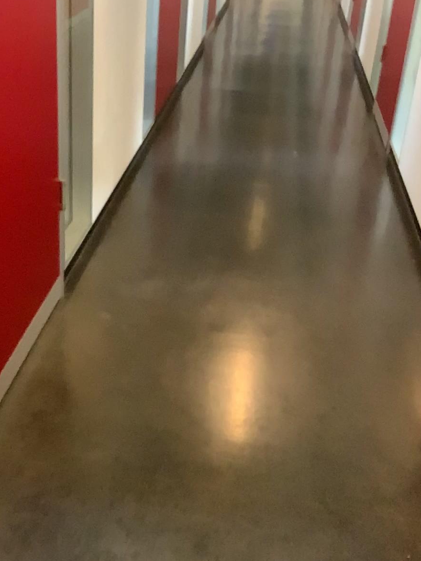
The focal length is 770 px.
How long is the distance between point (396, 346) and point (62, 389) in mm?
1240

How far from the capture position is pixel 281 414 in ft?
8.18

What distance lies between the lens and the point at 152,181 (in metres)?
4.29

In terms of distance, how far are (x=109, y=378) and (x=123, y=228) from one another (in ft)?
4.13

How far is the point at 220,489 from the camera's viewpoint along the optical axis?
85.2 inches

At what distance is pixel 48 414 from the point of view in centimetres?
239

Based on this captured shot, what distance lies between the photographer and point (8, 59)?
2065 millimetres

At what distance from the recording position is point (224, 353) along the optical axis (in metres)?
2.78

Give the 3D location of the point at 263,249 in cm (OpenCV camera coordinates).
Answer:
(25, -15, 361)

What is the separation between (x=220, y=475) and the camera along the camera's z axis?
2214mm

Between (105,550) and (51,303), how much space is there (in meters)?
1.17

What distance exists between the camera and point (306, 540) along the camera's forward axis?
203cm

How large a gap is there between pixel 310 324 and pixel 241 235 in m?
0.85

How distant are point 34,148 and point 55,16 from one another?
0.51 meters

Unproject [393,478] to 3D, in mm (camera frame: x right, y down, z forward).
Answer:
(518, 565, 2264)

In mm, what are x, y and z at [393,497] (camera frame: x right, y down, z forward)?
(503, 598, 2200)

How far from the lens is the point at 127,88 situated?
155 inches
